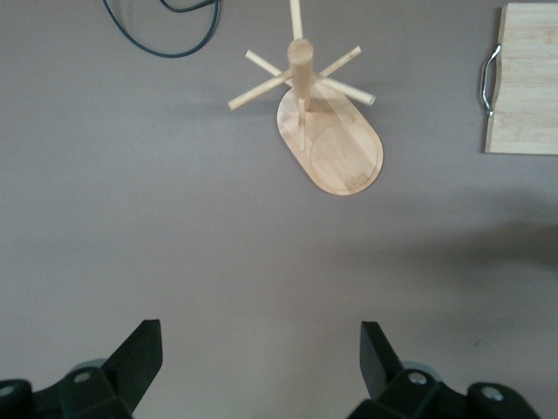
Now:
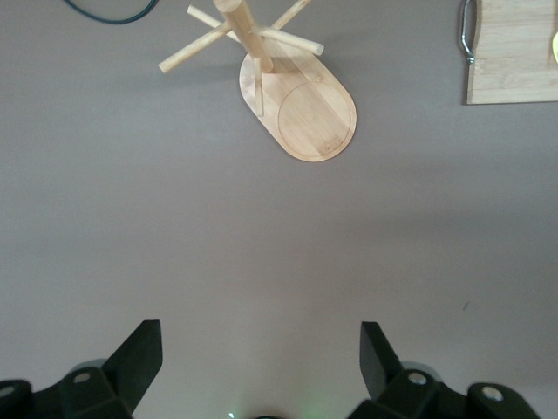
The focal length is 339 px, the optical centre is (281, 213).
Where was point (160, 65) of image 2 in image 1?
[230, 103]
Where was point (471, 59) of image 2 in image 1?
[490, 113]
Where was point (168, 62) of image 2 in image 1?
[237, 101]
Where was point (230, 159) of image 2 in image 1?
[261, 187]
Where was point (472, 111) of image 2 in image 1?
[490, 159]
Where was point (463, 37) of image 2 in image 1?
[483, 92]
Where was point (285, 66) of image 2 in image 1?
[320, 106]
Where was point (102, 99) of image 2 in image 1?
[146, 122]
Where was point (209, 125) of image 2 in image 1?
[244, 154]
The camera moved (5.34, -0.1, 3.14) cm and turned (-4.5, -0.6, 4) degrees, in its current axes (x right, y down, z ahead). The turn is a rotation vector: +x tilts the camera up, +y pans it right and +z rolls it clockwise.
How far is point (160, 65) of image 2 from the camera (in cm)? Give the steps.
Match in image 1: (230, 103)
Lens distortion: small
Without the rotation = (230, 103) rotated by (4.5, 0.6, -4) degrees = (224, 77)
Parallax in x = 224 − 160 = 64 px
Pixels from centre = 224 − 281 = -57 px
Depth = (focal length × move right − pixels from centre × move ahead) / parallax = (339 × 5.34 − (-57) × 3.14) / 64 = (1810.26 − (-178.98)) / 64 = 1989.24 / 64 = 31.1 cm
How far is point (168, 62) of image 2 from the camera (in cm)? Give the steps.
Match in image 1: (237, 101)
Lens distortion: small
Without the rotation = (237, 101) rotated by (4.5, 0.6, -4) degrees = (231, 74)
Parallax in x = 231 − 168 = 63 px
Pixels from centre = 231 − 281 = -50 px
Depth = (focal length × move right − pixels from centre × move ahead) / parallax = (339 × 5.34 − (-50) × 3.14) / 63 = (1810.26 − (-157)) / 63 = 1967.26 / 63 = 31.2 cm
